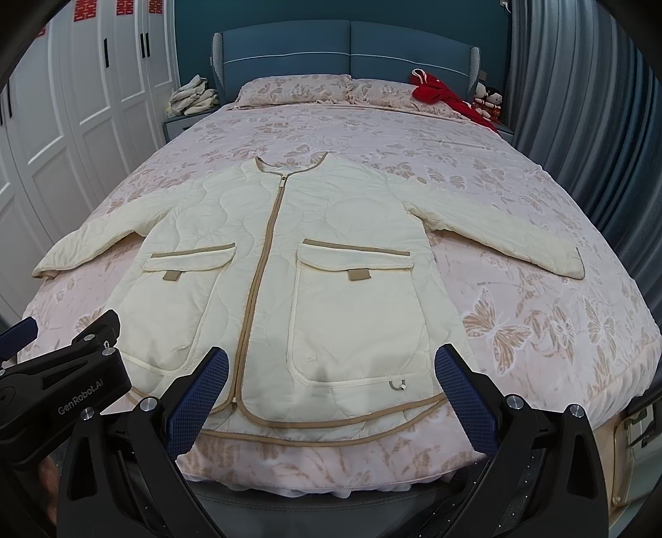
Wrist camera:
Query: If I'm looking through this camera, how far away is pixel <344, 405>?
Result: Around 0.227 m.
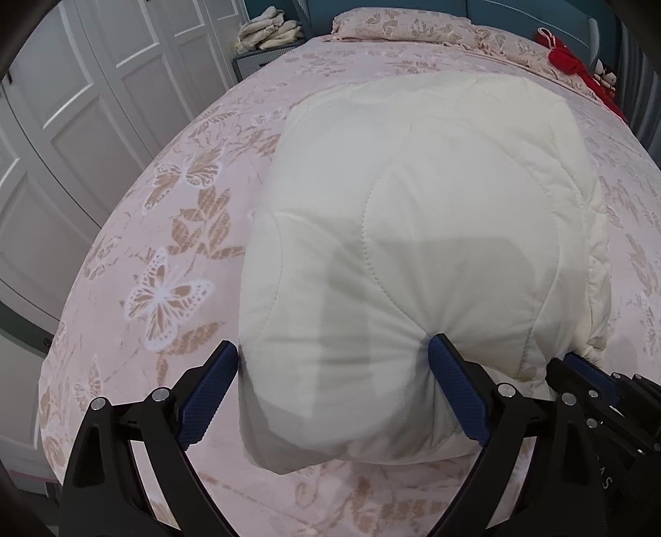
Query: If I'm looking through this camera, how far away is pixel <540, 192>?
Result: Around 0.089 m.
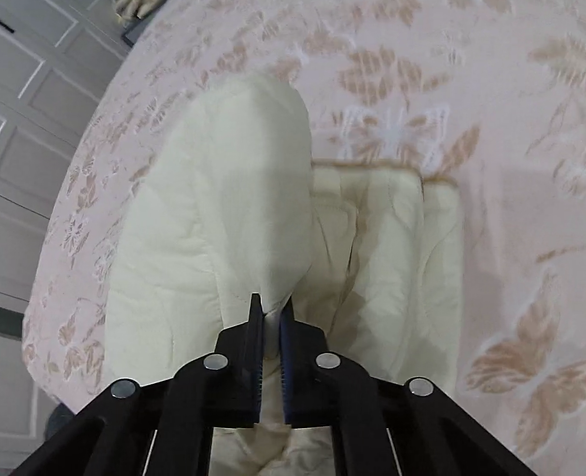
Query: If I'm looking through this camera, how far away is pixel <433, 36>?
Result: Around 0.278 m.
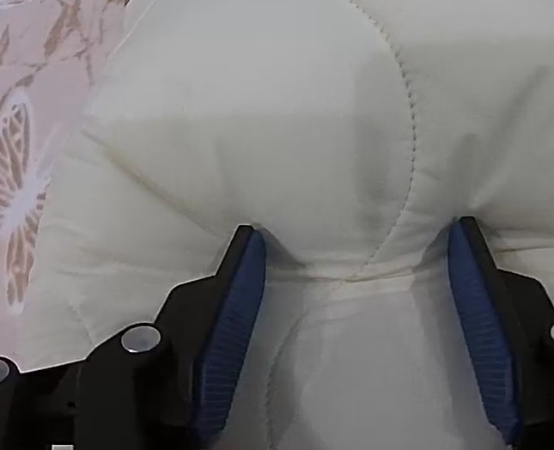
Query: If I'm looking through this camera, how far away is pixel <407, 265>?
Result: Around 0.119 m.
